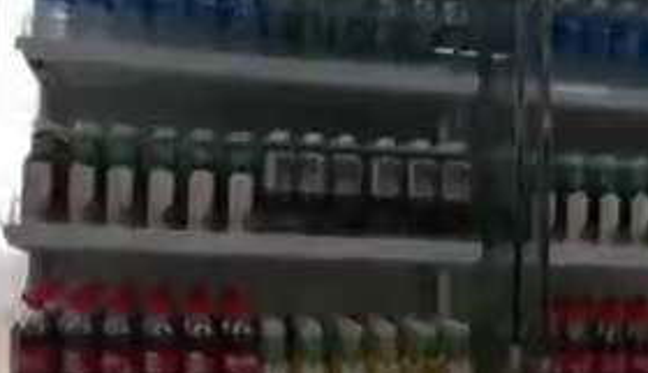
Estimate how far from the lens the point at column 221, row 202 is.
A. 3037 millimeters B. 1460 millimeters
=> B
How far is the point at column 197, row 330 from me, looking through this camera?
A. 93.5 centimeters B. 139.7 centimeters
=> B
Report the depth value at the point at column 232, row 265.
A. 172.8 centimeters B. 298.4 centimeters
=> A
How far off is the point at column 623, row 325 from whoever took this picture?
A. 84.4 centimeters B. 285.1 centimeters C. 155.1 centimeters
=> C
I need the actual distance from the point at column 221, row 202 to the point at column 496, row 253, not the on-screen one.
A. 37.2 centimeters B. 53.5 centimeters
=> B
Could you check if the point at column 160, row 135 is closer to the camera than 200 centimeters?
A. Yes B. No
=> A
